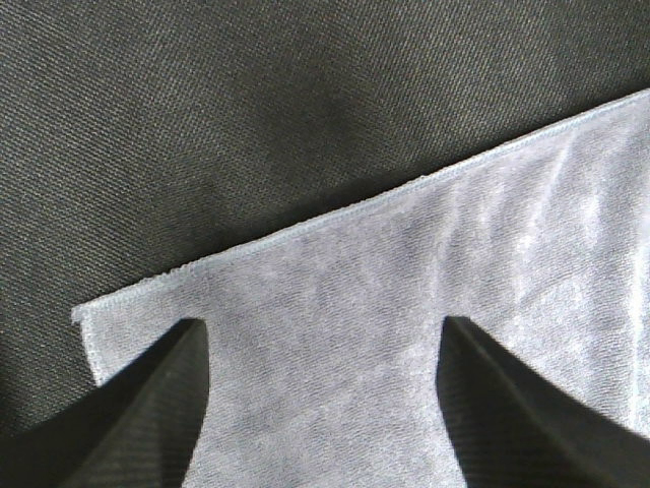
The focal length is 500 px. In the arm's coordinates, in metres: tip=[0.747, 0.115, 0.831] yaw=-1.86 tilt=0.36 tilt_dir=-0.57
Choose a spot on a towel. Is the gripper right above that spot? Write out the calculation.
Towel: at (406, 295)
Spot straight below the gripper: (294, 289)
Gap right in the image ≈ 0.051 m
Gap up in the image ≈ -0.002 m
Image right, in the arm's axes = (cos(yaw), sin(yaw)) = (cos(-1.86), sin(-1.86)) = (-0.285, -0.958)
Image up, in the arm's axes = (-sin(yaw), cos(yaw)) = (0.958, -0.285)
Move = gap right × image right + gap up × image up = 0.051 × (-0.285, -0.958) + (-0.002) × (0.958, -0.285) = (-0.016, -0.048) m
New position = tip + move = (0.747, 0.115) + (-0.016, -0.048) = (0.731, 0.067) m
Distance to move = √((-0.016)² + (-0.048)²) = 0.051 m
Lined up (within 0.02 m)? 0.051 ≥ 0.02, so no
